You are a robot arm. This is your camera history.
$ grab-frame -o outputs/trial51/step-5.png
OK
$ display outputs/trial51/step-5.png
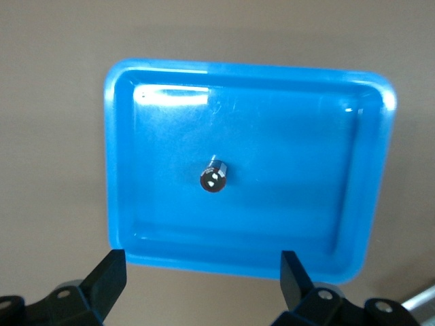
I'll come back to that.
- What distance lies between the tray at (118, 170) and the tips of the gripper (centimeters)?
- 21.4cm
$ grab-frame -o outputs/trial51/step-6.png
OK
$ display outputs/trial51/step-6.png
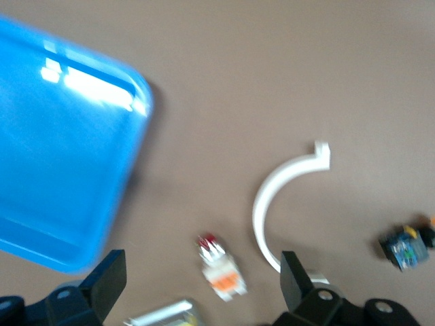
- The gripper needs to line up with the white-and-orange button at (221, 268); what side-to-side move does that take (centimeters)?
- 1.2cm to the right
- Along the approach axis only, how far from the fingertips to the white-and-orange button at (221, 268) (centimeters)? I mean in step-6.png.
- 15.1cm
